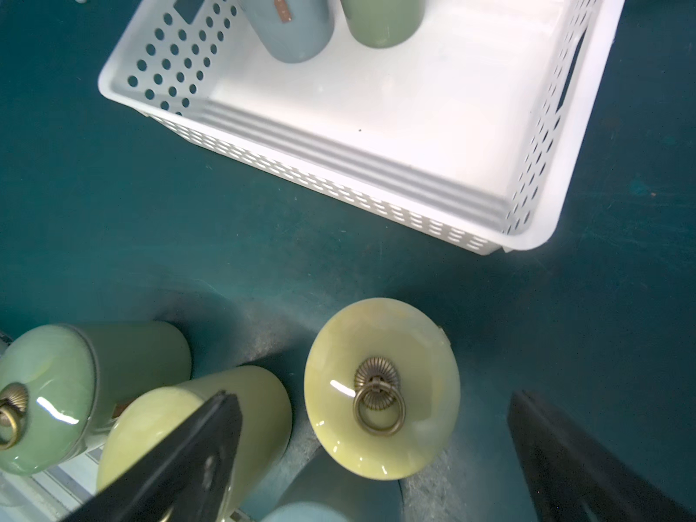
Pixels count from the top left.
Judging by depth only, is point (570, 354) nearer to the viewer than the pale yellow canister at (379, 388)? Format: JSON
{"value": false}
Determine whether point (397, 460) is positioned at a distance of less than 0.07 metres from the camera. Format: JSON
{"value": false}
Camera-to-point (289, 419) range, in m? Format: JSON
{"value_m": 0.239}
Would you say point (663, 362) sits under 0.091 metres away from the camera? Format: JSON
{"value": false}
